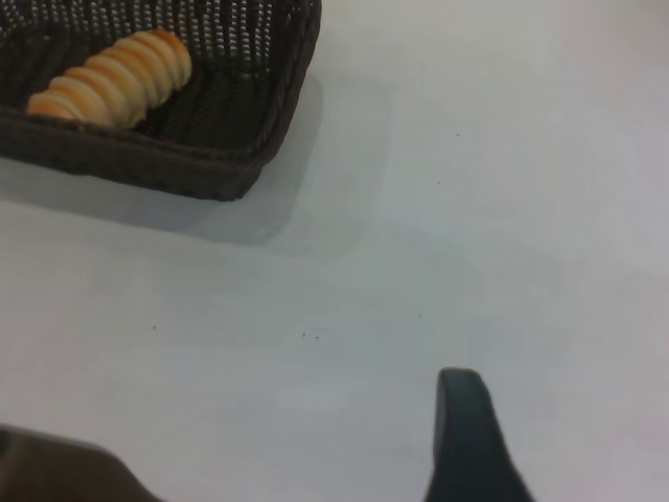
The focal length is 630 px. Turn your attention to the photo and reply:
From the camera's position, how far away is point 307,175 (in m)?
0.542

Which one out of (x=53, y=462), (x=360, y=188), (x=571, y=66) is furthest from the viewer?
(x=571, y=66)

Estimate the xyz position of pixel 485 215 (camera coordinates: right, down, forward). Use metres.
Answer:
(0.130, -0.034, 0.528)

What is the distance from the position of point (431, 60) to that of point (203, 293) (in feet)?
1.055

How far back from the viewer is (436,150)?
22.12 inches

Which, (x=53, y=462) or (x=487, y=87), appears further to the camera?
(x=487, y=87)

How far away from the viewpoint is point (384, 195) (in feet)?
1.756

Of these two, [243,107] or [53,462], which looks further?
[243,107]

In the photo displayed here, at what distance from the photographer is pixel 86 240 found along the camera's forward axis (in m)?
0.500

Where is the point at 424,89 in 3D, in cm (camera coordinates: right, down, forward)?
(9.0, -15.7, 59.8)

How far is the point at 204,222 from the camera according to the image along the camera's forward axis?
1.684 ft

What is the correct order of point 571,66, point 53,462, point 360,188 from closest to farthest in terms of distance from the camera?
point 53,462
point 360,188
point 571,66

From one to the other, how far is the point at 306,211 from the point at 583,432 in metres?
0.263

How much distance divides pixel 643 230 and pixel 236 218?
1.095 ft

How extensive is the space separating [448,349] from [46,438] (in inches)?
11.13

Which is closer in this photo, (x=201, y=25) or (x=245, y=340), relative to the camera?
(x=245, y=340)

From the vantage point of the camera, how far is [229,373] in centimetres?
45.1

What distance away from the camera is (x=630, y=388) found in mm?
458

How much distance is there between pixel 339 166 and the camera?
54.8 centimetres

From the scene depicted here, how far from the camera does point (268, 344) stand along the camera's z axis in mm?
463

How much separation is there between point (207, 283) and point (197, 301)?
1.6cm

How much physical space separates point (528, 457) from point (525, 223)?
191mm

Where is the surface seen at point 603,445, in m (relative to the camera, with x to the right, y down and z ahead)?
(0.187, 0.129, 0.437)
